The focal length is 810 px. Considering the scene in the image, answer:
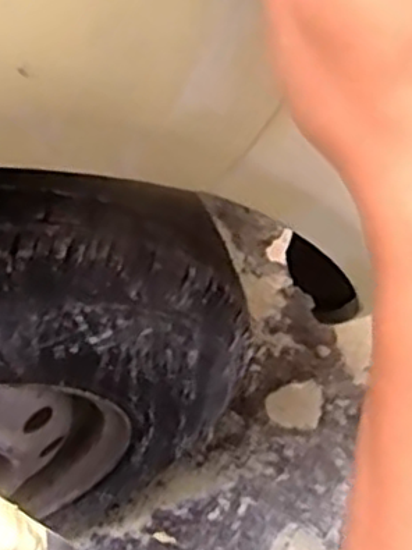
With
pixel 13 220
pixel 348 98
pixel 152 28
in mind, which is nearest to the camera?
pixel 348 98

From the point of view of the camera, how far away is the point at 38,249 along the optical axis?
0.429 meters

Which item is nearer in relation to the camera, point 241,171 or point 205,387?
point 241,171

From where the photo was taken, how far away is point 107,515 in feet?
3.047

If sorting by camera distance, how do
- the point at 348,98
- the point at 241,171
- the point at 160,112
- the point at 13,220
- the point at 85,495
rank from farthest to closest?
1. the point at 85,495
2. the point at 13,220
3. the point at 241,171
4. the point at 160,112
5. the point at 348,98

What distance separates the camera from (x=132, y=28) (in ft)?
0.950

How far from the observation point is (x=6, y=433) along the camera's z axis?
0.592 m

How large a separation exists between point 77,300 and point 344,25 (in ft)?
0.932

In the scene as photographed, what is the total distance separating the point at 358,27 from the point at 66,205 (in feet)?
0.898

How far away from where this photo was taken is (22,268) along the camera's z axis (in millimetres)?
426

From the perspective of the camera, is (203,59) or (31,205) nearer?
(203,59)

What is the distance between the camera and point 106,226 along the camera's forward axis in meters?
0.465

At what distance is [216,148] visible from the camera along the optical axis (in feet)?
1.146

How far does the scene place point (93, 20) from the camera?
280 millimetres

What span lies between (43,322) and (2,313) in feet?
0.090

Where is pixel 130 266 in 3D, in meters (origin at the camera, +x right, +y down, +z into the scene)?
(-0.045, -0.005, 0.473)

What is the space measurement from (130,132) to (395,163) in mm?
138

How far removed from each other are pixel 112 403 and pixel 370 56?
0.438 meters

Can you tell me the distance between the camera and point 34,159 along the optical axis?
30.3 cm

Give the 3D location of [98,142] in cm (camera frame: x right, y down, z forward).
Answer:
(-4.2, -5.2, 31.5)

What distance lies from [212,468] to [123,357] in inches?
19.74

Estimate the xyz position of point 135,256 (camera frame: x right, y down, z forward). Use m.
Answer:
(-0.042, -0.011, 0.474)

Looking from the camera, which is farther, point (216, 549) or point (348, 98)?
point (216, 549)
